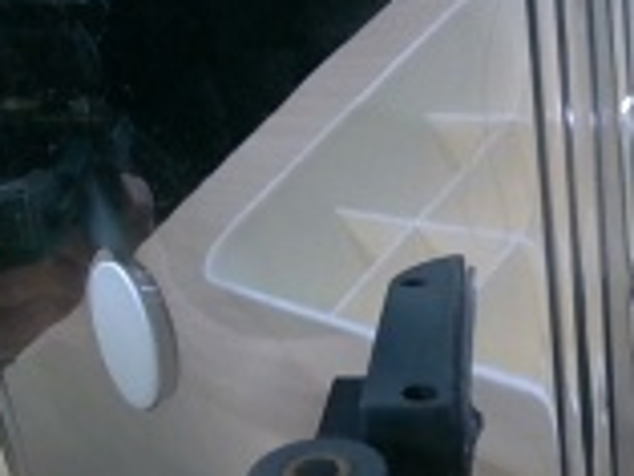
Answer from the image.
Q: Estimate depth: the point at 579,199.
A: 8.4 centimeters
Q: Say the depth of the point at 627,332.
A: 8.5 centimeters
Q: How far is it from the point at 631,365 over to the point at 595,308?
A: 0.7 centimeters
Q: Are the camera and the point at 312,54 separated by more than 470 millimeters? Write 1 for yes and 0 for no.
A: 0
